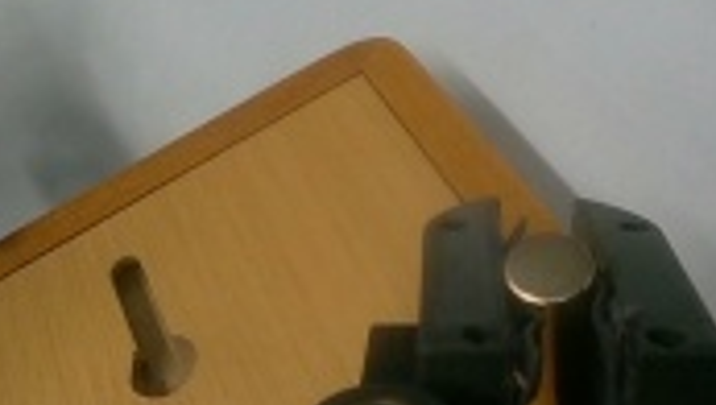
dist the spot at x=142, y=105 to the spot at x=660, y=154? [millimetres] 123 millimeters
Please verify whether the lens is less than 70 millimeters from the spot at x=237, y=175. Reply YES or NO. NO
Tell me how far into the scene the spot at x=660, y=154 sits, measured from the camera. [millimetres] 148 millimeters
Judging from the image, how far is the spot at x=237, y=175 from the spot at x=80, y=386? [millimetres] 41 millimeters
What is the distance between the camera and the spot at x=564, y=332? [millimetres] 83 millimeters
